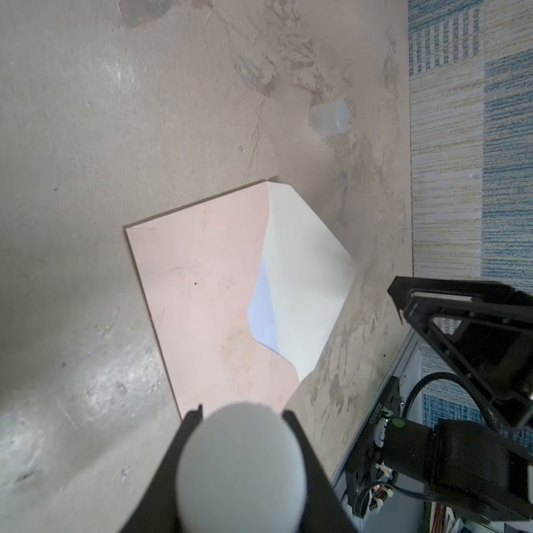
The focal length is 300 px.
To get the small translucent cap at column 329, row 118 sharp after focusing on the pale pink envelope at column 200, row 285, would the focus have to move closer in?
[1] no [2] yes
1
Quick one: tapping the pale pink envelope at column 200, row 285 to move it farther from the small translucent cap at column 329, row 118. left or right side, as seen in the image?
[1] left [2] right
2
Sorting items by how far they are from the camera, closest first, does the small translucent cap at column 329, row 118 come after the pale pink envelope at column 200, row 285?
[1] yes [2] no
1
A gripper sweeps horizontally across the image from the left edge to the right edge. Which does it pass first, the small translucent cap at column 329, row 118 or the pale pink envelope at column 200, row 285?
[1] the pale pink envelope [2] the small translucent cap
1
